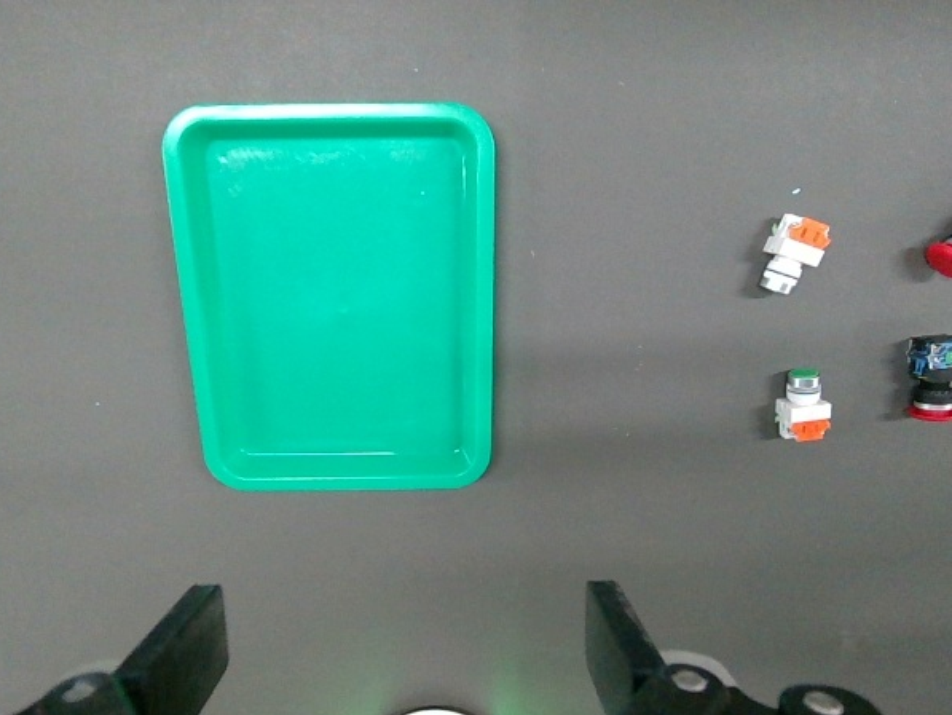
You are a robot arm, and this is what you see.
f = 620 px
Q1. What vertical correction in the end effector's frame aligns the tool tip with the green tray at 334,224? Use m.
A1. up: 0.172 metres

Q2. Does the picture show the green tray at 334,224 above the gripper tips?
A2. yes

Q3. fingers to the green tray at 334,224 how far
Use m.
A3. 0.431 metres

